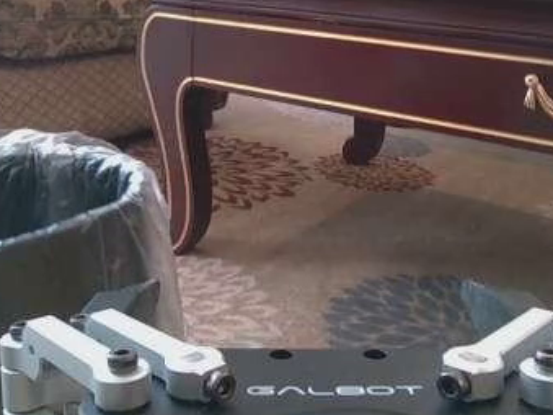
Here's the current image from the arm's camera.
Depth reading at point [302, 291]?
A: 103.2 cm
B: 207.1 cm
A
Range to point [470, 175]?
A: 62.7 cm
B: 101.1 cm
C: 262.9 cm
D: 163.0 cm
D
How far are point [154, 44] and point [302, 291] from each other?
A: 22.0 cm
B: 46.0 cm
C: 96.5 cm
B
If you measured from the camera, would point [415, 58] or point [292, 227] be closer?
A: point [292, 227]
B: point [415, 58]
B
distance camera point [154, 44]
A: 171.2 cm
B: 101.3 cm
B
Looking at this photo, what's the depth of point [441, 203]?
A: 99.8 cm
B: 143.7 cm
B
how far away is point [273, 265] from the camera in this shot
A: 66.5 cm
B: 312.2 cm
C: 186.4 cm
D: 111.3 cm
D
